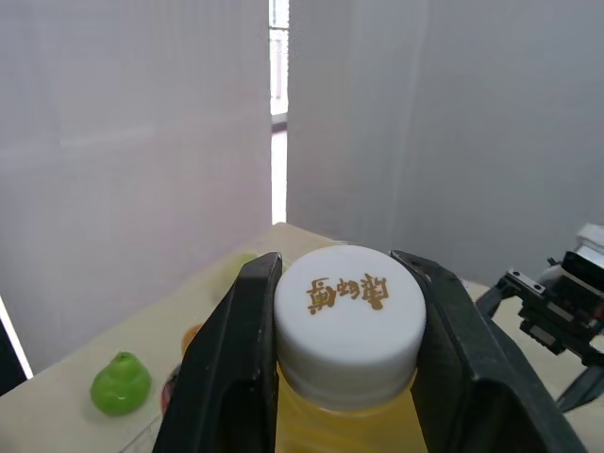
Q: Tell me the distance from the viewpoint to the spot at (440, 156).
[1] 89.6 cm
[2] 148.2 cm
A: [1]
Q: Along the viewing direction, how far away is the spot at (250, 186)?
[1] 101.5 cm
[2] 46.8 cm
A: [1]
Q: Compare the depth of the spot at (285, 94) and the spot at (350, 274). Which is farther?
[1] the spot at (285, 94)
[2] the spot at (350, 274)
A: [1]
